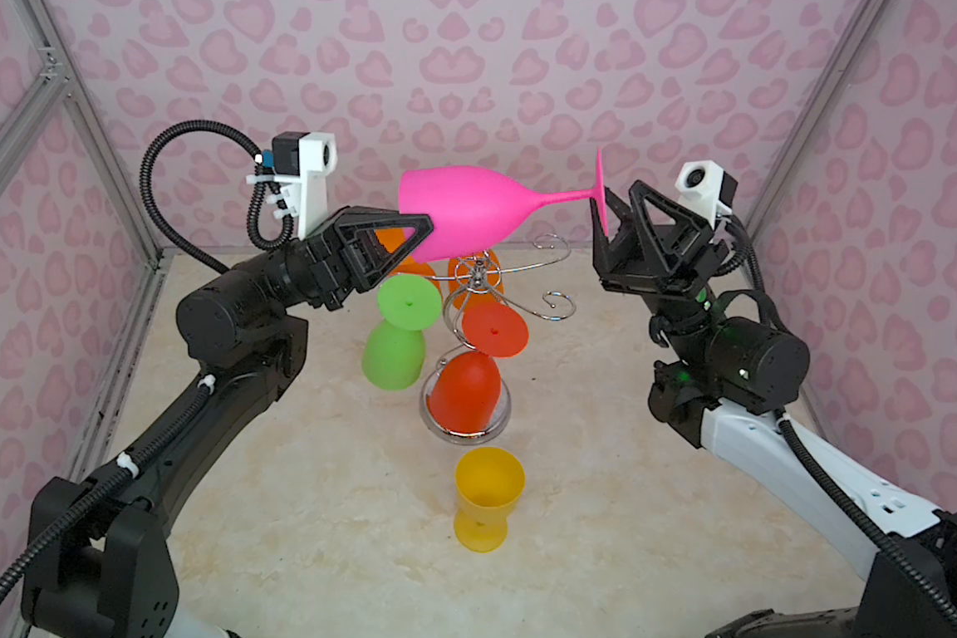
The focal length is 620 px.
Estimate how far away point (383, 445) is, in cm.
96.7
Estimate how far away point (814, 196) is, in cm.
106.8
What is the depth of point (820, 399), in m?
1.055
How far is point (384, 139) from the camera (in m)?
1.079
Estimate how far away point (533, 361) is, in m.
1.062
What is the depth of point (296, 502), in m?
0.909
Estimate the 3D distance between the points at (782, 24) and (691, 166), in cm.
53.5
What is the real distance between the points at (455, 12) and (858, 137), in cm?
65.0
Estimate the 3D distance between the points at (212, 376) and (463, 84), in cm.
67.6
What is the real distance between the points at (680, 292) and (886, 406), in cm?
63.5
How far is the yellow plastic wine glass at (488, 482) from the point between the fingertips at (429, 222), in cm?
43.7
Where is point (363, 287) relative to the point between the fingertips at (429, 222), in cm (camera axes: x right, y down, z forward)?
-5.7, 5.4, 1.9
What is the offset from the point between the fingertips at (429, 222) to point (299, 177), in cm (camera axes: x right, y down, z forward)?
-10.7, -3.6, -0.8
